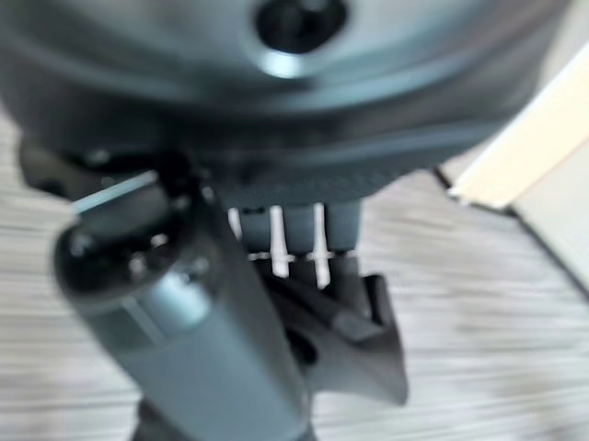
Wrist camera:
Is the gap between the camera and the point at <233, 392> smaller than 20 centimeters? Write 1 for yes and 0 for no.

1

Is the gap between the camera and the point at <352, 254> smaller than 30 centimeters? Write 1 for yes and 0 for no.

1

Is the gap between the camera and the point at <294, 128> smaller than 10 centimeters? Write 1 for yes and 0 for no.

1

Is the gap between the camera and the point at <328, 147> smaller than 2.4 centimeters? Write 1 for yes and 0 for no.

0

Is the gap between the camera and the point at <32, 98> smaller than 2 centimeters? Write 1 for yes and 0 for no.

0

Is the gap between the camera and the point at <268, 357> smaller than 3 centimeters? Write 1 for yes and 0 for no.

0

